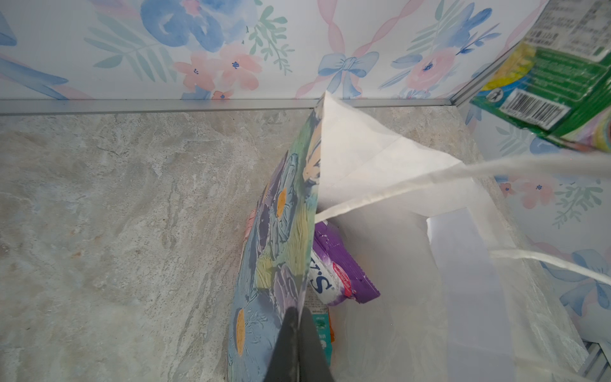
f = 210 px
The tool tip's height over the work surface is 250 mm.
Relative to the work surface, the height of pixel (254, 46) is 93 mm.
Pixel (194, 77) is 31 mm above the work surface.
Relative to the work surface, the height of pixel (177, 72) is 39 mm.
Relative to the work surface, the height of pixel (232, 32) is 111 mm.
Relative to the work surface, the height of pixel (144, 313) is 0 mm.
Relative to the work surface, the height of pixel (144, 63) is 53 mm.
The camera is 351 mm above the work surface.
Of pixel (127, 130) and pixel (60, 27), pixel (127, 130) is lower.
